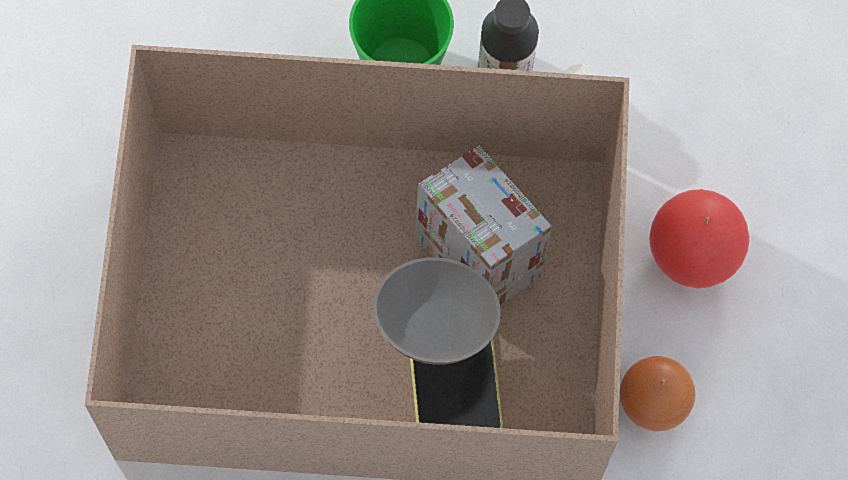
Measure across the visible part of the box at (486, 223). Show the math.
Physical size ≈ 8.4 cm
Edge pixels: (448, 258), (521, 192)
Apparent size = √((521 - 448)² + (258 - 192)²) = 98 px
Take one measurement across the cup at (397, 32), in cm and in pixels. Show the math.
Physical size ≈ 8.8 cm
Edge pixels: (350, 32), (452, 32)
Apparent size = 452 - 350 = 102 px
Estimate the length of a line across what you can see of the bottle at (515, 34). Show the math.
Physical size ≈ 4.8 cm
Edge pixels: (481, 32), (537, 36)
Apparent size = √((537 - 481)² + (36 - 32)²) = 56 px
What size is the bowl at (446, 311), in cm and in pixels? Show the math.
Physical size ≈ 10.3 cm
Edge pixels: (373, 311), (500, 311)
Apparent size = 500 - 373 = 127 px
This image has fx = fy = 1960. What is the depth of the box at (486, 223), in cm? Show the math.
Depth = focal length · physical size / apparent size = 1960 · 8.4 / 98 = 168.0 cm
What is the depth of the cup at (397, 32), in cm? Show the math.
Depth = focal length · physical size / apparent size = 1960 · 8.8 / 102 = 169.1 cm
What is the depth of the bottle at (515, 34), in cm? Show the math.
Depth = focal length · physical size / apparent size = 1960 · 4.8 / 56 = 168.0 cm
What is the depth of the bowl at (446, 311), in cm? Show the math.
Depth = focal length · physical size / apparent size = 1960 · 10.3 / 127 = 159.0 cm
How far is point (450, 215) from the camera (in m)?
1.60
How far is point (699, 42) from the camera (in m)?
1.77
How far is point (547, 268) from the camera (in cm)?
168.7
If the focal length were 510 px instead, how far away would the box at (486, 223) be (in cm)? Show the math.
Depth = focal length · physical size / apparent size = 510 · 8.4 / 98 = 43.7 cm
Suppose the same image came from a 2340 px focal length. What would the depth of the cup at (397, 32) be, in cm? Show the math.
Depth = focal length · physical size / apparent size = 2340 · 8.8 / 102 = 201.9 cm
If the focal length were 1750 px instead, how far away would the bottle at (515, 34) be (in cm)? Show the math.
Depth = focal length · physical size / apparent size = 1750 · 4.8 / 56 = 150.0 cm
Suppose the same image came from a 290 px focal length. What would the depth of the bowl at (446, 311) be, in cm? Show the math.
Depth = focal length · physical size / apparent size = 290 · 10.3 / 127 = 23.5 cm
